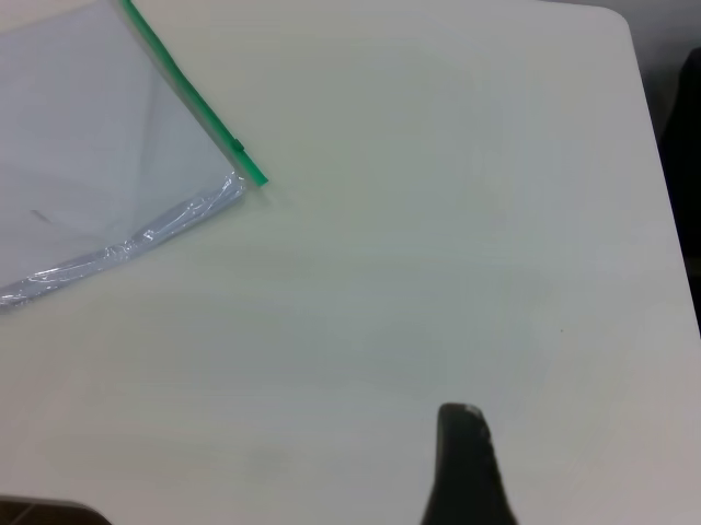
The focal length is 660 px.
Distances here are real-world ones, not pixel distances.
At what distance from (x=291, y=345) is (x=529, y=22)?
42.5 cm

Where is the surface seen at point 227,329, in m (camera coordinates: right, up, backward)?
(-0.088, -0.046, -0.499)

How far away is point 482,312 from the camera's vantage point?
20.28 inches

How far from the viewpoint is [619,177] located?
0.589m

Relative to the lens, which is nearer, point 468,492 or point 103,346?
point 468,492

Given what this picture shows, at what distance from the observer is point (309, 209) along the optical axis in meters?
0.556

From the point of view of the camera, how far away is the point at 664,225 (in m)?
0.566

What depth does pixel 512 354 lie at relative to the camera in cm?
49.8

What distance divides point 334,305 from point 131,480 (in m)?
0.186

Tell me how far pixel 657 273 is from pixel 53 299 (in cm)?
47.3

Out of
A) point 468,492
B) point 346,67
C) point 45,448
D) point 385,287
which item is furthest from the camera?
point 346,67

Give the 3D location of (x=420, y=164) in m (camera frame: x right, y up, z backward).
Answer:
(0.066, 0.091, -0.585)

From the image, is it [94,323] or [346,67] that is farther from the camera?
[346,67]

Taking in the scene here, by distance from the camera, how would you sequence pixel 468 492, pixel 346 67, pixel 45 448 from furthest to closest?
pixel 346 67 > pixel 45 448 > pixel 468 492

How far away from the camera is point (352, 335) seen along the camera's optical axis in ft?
1.643

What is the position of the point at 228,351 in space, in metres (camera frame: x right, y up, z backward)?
(-0.085, -0.062, -0.490)

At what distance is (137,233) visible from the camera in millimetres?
538

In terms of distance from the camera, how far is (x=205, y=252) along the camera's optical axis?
532 mm

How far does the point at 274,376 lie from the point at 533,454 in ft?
0.620

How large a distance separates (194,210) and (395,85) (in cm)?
22.7

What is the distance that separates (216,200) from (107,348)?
0.149m

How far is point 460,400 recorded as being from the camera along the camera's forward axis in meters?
0.479
